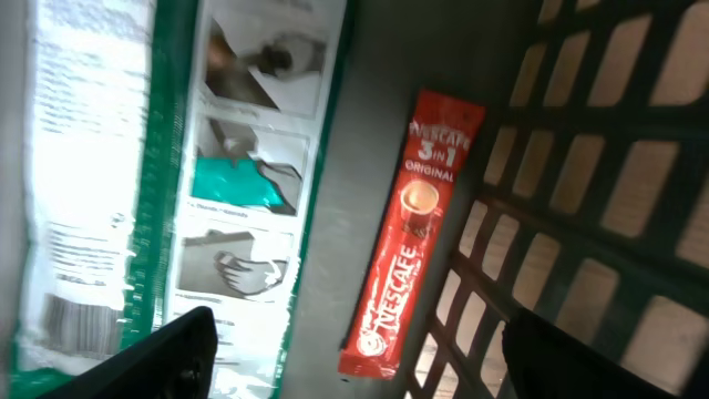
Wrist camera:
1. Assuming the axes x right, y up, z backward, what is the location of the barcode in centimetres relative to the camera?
(-14.1, -6.5, -18.3)
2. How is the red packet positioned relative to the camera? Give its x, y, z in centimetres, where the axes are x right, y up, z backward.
(4.3, 3.6, -17.7)
